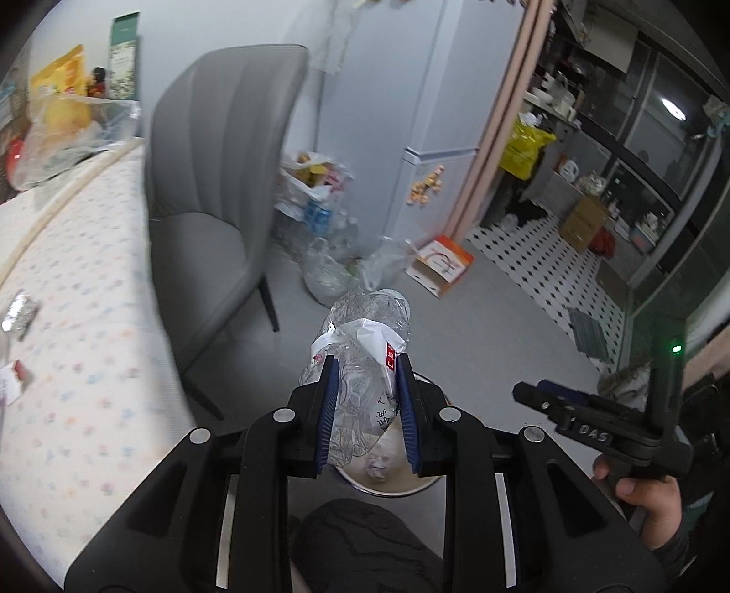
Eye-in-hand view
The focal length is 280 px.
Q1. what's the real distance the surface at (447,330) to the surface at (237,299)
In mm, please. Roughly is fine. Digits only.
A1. 840

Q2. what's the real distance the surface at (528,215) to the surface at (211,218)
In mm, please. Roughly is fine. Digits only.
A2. 2170

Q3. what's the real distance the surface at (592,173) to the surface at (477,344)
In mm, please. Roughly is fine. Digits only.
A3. 2278

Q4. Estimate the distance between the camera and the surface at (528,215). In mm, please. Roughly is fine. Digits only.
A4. 1916

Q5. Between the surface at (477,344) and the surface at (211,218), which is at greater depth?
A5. surface at (477,344)

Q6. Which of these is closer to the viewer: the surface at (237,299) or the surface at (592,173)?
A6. surface at (237,299)

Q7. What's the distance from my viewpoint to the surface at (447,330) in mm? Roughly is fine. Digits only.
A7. 1113

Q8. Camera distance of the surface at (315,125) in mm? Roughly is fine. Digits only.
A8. 1037

